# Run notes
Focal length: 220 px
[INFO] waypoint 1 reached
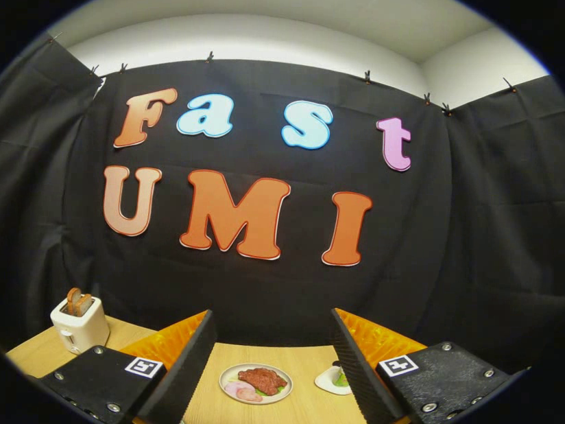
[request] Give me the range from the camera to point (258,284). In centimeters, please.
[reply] 73.0
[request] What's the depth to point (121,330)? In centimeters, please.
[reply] 53.1
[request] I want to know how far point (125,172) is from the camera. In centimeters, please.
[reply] 69.3
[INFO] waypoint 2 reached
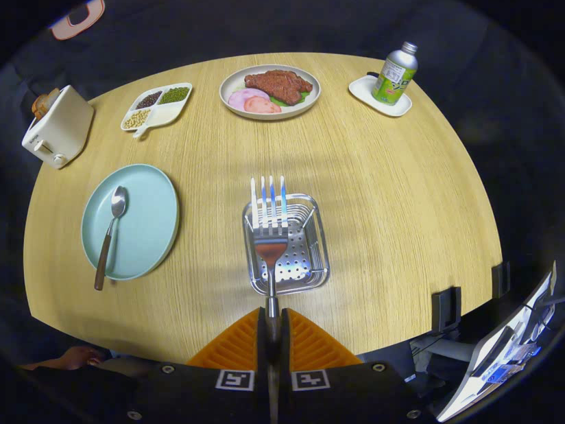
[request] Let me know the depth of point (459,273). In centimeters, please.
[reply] 28.9
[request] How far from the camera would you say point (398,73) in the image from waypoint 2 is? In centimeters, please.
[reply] 30.0
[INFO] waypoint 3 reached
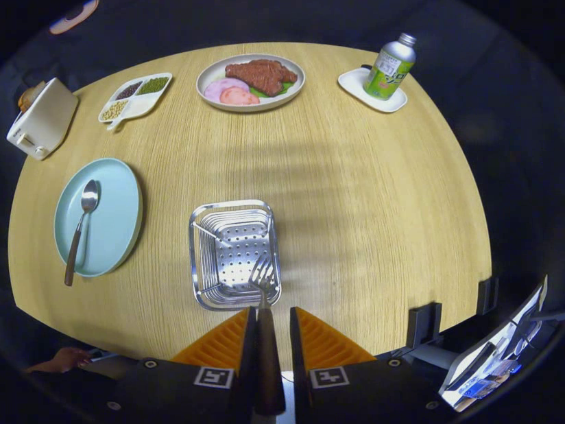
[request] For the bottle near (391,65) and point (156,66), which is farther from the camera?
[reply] point (156,66)
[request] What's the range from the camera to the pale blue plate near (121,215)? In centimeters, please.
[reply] 27.8
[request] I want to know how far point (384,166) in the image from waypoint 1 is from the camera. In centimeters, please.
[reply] 77.0
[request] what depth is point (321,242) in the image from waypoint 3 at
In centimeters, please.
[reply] 29.0
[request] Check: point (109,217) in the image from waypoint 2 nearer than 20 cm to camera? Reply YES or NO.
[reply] NO
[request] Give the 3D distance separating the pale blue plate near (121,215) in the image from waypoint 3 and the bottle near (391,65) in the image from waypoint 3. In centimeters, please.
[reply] 51.5
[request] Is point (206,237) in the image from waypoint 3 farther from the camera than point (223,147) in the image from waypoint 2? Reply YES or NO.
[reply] NO
